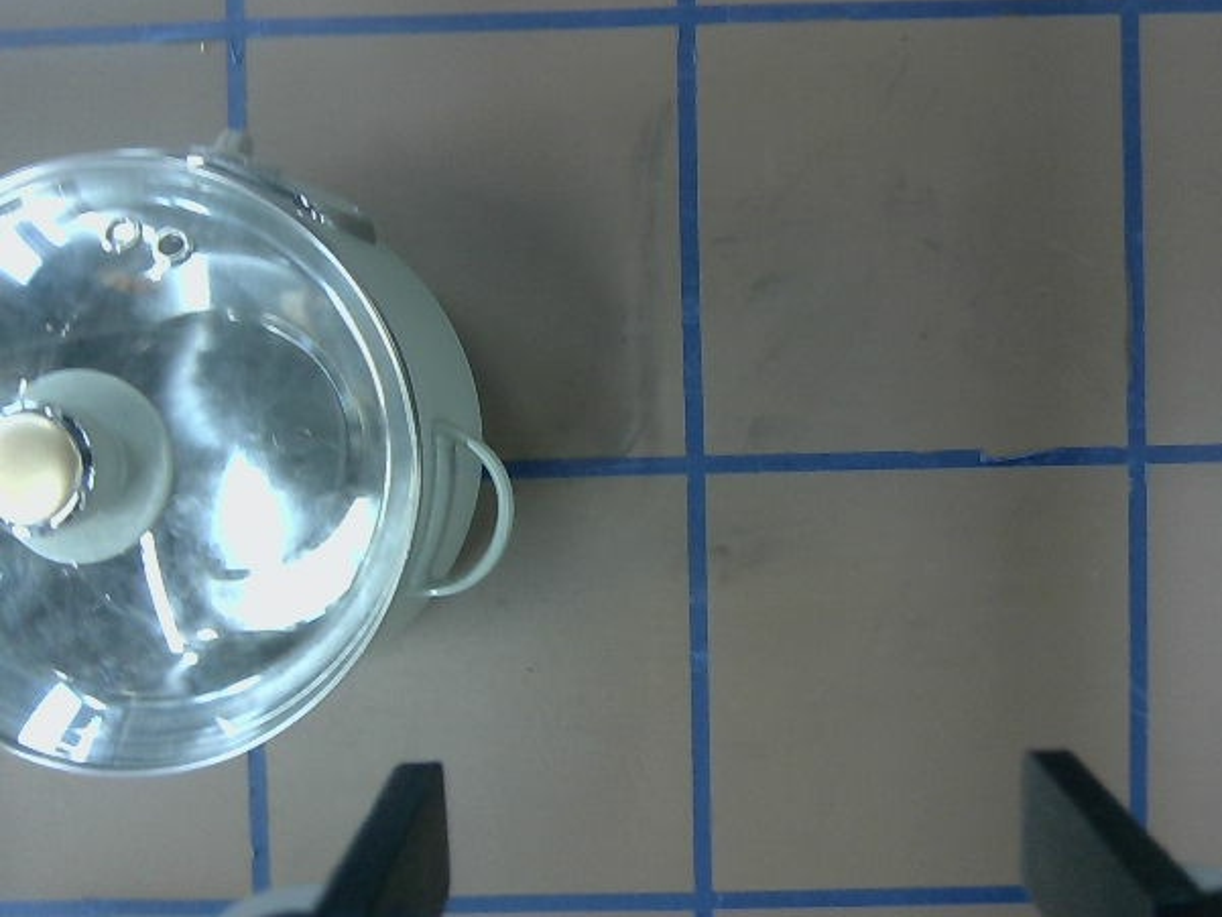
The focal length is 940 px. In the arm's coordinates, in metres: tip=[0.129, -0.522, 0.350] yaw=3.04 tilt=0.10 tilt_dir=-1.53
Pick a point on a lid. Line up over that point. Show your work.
Lid: at (210, 474)
Going straight down, the gripper lands at: (690, 541)
Error right in the picture ≈ -0.194 m
Error up in the picture ≈ 0.046 m
Picture right, in the arm's axes = (cos(yaw), sin(yaw)) = (cos(3.04), sin(3.04)) = (-0.995, 0.101)
Picture up, in the arm's axes = (-sin(yaw), cos(yaw)) = (-0.101, -0.995)
Move = error right * picture right + error up * picture up = -0.194 * (-0.995, 0.101) + 0.046 * (-0.101, -0.995) = (0.188, -0.065) m
Target = tip + move = (0.129, -0.522) + (0.188, -0.065) = (0.317, -0.587) m
Length of the move = sqrt(0.188^2 + (-0.065)^2) = 0.199 m
Lined up already (within 0.02 m)? 0.199 >= 0.02, so no
